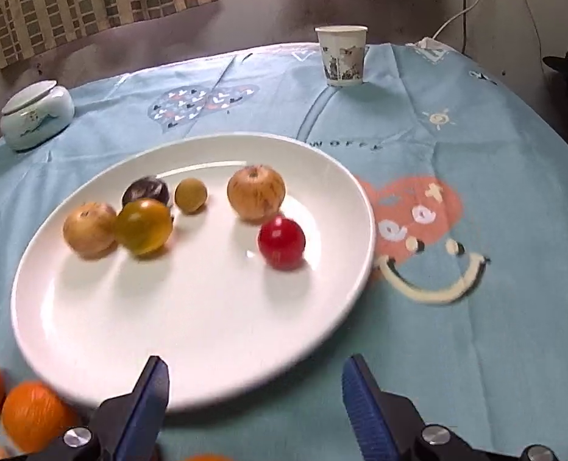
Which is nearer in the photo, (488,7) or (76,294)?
(76,294)

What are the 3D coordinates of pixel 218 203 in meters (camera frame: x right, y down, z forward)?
(-0.053, -0.022, 0.299)

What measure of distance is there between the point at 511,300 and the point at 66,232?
0.317 meters

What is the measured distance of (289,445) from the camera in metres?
0.158

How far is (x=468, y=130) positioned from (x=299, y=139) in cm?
18.0

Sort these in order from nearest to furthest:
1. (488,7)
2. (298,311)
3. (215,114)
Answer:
(298,311) < (215,114) < (488,7)

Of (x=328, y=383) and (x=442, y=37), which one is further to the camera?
(x=442, y=37)

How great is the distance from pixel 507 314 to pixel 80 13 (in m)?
1.258

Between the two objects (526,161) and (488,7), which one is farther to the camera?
(488,7)

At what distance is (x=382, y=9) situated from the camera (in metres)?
0.968

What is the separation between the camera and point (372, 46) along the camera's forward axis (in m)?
0.596

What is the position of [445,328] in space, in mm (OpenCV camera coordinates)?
(94, 54, 197)

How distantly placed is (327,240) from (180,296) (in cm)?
10.3

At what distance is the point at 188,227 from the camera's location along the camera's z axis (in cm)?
28.2

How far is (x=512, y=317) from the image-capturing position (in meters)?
0.192

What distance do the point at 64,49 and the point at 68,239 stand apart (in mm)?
1217

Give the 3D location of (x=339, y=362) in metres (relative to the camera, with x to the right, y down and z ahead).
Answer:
(0.031, 0.070, 0.191)

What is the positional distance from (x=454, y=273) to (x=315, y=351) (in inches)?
4.15

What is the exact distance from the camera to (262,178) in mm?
262

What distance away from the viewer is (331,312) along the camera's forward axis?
179 millimetres

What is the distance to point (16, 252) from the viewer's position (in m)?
0.297

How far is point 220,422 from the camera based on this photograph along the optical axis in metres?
0.171

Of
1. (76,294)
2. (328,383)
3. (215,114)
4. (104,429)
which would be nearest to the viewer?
(104,429)
